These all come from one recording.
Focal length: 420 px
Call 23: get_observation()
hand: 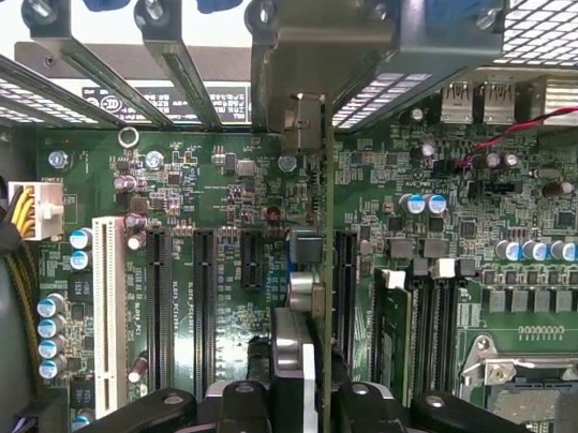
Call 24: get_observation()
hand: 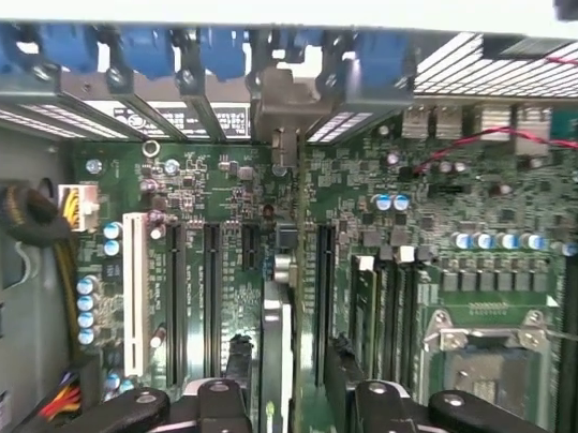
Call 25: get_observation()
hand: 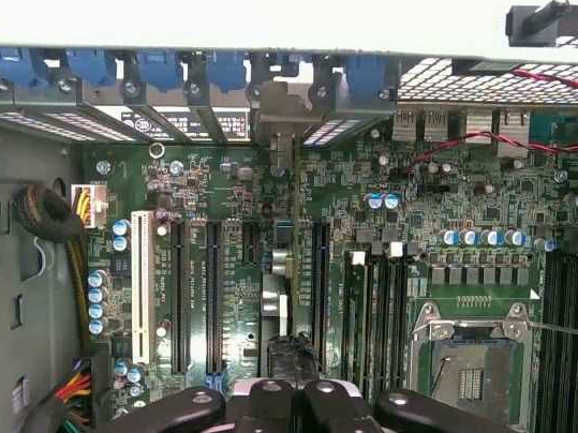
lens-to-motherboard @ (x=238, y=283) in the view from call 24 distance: 9.1in
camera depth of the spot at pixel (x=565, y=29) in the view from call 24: 3.4in
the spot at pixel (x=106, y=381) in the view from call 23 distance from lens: 6.9in
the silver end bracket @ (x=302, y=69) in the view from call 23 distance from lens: 3.9in
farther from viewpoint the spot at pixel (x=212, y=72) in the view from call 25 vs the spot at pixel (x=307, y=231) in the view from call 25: The spot at pixel (x=307, y=231) in the view from call 25
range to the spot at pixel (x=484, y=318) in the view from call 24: 9.6in
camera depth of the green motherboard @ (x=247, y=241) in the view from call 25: 9.5in
